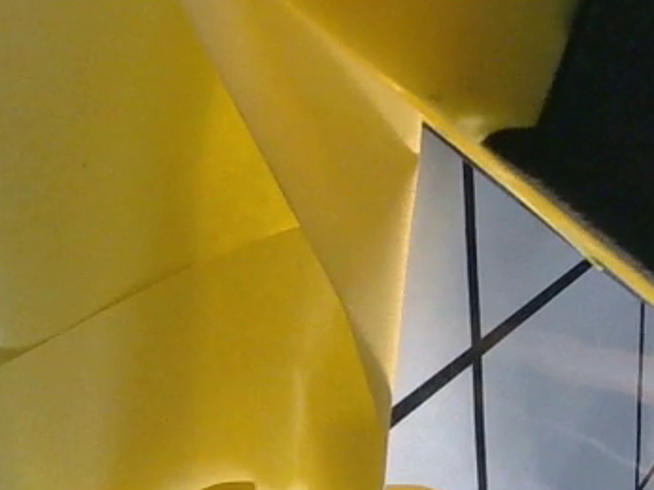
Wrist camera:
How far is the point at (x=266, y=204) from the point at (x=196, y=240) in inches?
0.5 inches
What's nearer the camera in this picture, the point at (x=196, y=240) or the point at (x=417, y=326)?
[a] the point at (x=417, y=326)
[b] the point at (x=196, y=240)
[b]
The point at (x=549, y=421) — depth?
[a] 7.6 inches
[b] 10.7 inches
[a]
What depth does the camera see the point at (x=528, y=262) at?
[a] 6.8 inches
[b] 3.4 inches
[a]
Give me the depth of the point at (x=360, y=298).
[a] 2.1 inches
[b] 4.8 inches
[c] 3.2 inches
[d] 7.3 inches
[b]
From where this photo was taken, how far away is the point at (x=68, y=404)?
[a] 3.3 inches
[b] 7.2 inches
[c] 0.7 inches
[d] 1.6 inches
[a]
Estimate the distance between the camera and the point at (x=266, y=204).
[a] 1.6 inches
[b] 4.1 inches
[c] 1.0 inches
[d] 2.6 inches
[b]
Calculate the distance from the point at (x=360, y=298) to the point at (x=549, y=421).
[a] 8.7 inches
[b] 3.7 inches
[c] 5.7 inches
[b]
